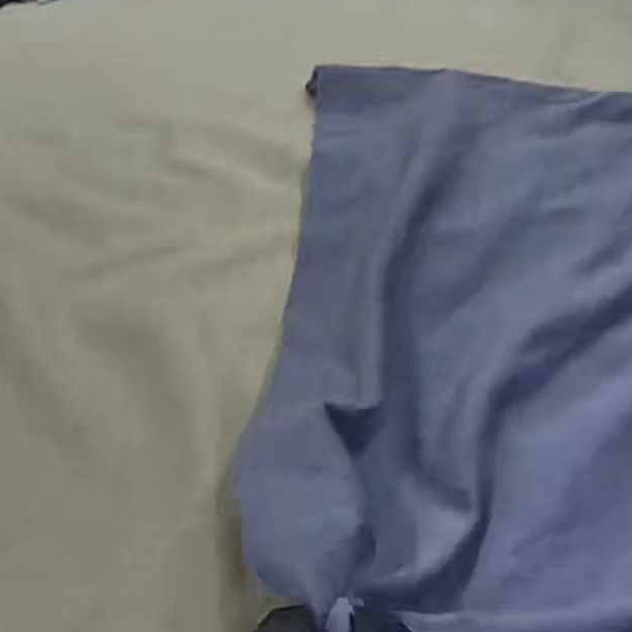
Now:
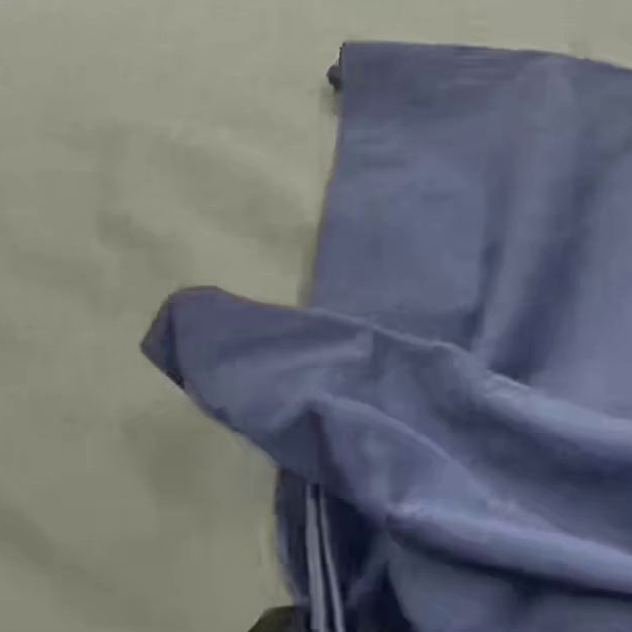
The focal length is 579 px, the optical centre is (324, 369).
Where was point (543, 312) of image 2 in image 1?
[445, 188]
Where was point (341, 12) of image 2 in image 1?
[312, 42]
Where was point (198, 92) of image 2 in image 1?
[218, 94]
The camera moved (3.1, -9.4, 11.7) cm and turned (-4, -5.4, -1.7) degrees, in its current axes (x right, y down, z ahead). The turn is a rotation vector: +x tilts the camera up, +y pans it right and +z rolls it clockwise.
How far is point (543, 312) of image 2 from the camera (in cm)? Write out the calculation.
In image 1: (445, 188)
Lens distortion: too large to triangulate
Depth by eye ≈ 15.2 cm
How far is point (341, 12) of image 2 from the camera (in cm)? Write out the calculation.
In image 1: (312, 42)
Lens distortion: too large to triangulate
Depth by eye ≈ 34.4 cm
